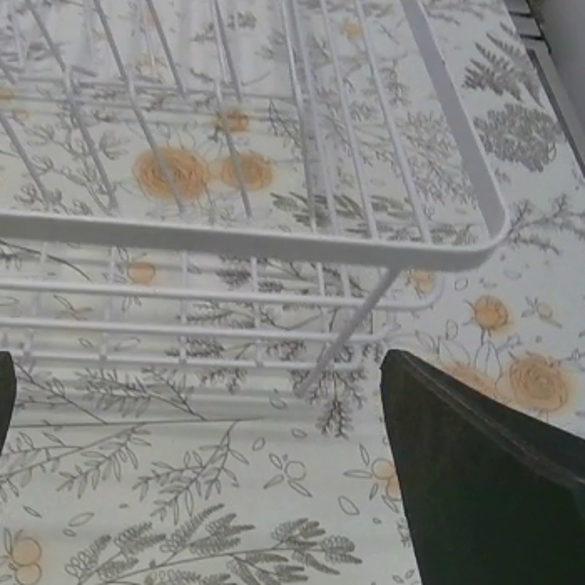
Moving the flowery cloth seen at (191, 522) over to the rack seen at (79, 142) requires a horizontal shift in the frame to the left.
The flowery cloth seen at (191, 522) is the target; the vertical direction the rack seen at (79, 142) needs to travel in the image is down.
